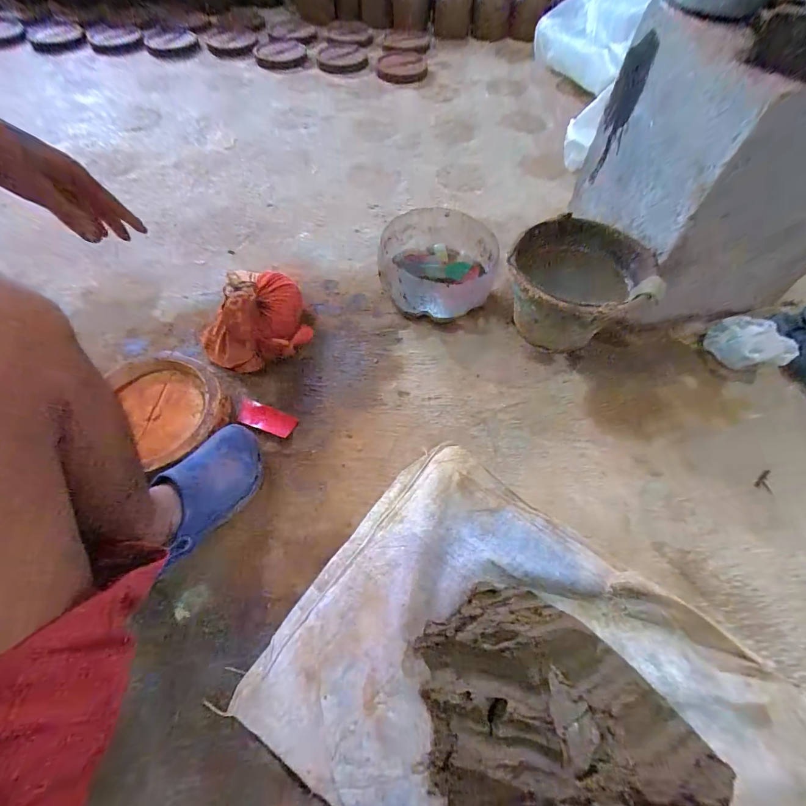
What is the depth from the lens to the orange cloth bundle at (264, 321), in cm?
76.1
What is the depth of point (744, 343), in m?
0.705
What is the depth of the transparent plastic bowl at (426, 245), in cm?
82.1
